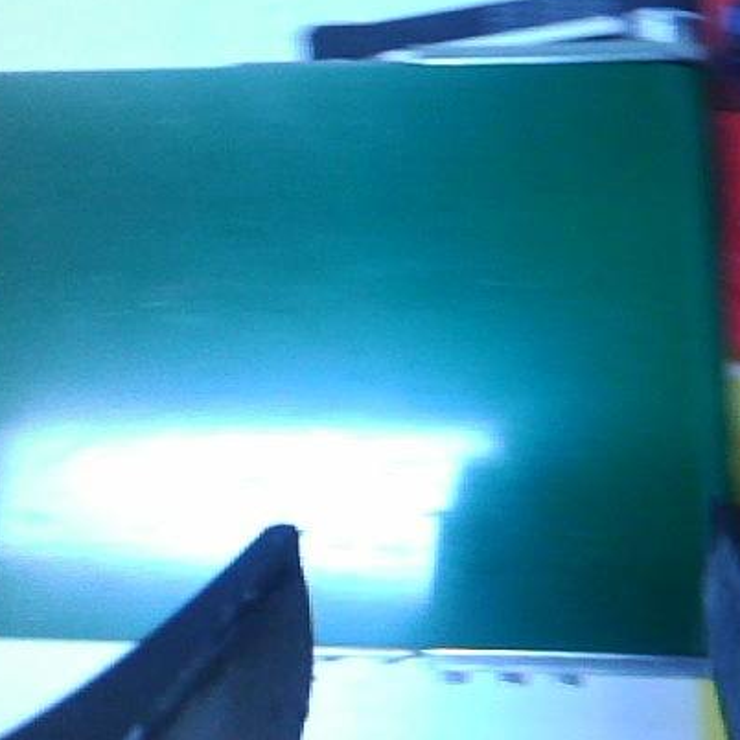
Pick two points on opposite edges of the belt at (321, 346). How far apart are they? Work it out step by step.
Real span: about 14.8 cm
Edges: (321, 63), (321, 643)
Span in the image = 643 - 63 = 580 px
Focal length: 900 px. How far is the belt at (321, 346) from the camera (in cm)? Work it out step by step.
Distance from the camera = focal length * real span / span in the image = 900 * 14.8 / 580 = 23.0 cm
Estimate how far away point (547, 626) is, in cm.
21.8
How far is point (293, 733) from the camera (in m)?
0.10
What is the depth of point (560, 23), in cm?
24.9
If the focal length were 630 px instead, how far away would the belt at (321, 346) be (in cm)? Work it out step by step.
Distance from the camera = focal length * real span / span in the image = 630 * 14.8 / 580 = 16.1 cm
